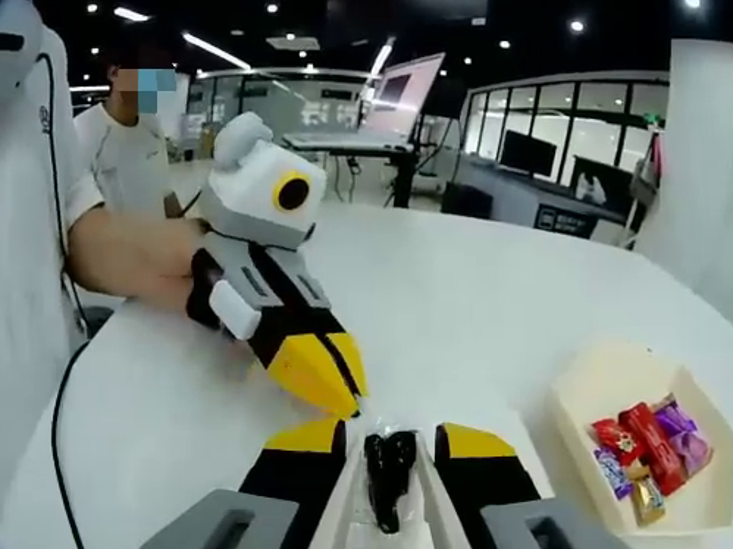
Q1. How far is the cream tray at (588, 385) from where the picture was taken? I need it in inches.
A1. 7.9

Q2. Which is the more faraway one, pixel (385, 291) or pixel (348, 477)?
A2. pixel (385, 291)

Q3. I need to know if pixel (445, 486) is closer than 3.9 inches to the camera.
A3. Yes.

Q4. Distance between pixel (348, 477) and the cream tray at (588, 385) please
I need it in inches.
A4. 9.3

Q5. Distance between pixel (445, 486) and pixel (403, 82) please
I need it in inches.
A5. 34.2

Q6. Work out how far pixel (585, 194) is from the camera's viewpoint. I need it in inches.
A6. 73.9

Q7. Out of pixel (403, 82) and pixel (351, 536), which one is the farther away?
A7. pixel (403, 82)

